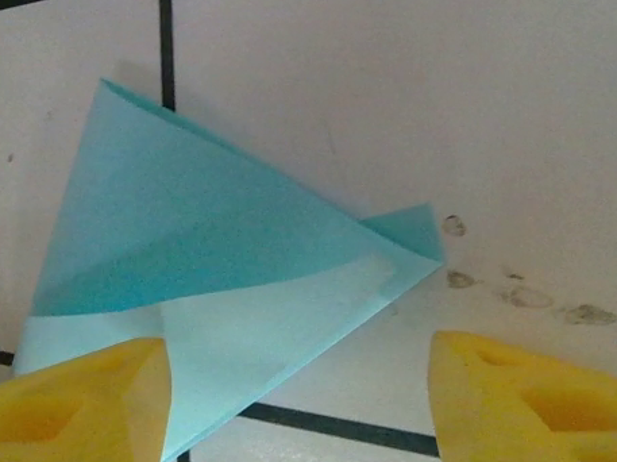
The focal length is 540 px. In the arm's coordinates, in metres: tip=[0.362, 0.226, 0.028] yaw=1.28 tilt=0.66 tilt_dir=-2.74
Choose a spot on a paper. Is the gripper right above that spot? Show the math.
Paper: pixel (184, 242)
Going straight down, the gripper lands at: (327, 341)
Error right in the picture ≈ -0.034 m
Error up in the picture ≈ 0.018 m
Picture right, in the arm's axes = (cos(yaw), sin(yaw)) = (cos(1.28), sin(1.28)) = (0.287, 0.958)
Picture up, in the arm's axes = (-sin(yaw), cos(yaw)) = (-0.958, 0.287)
Move = error right · picture right + error up · picture up = -0.034 · (0.287, 0.958) + 0.018 · (-0.958, 0.287) = (-0.027, -0.027) m
Goal = tip + move = (0.362, 0.226) + (-0.027, -0.027) = (0.335, 0.199) m
Distance to move = √((-0.027)² + (-0.027)²) = 0.038 m
Lined up (within 0.02 m)? 0.038 ≥ 0.02, so no
